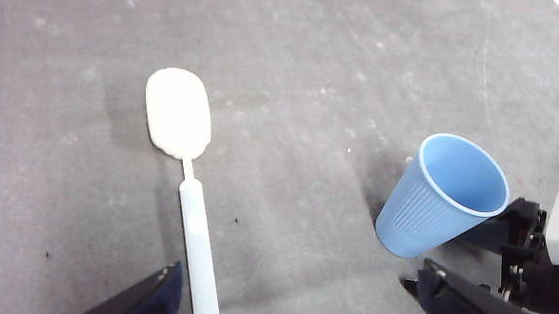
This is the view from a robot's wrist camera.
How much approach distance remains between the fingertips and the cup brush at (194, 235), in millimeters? 198 millimeters
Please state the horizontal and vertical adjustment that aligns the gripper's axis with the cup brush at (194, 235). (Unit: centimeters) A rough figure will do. Left: 9 centimeters, down: 9 centimeters
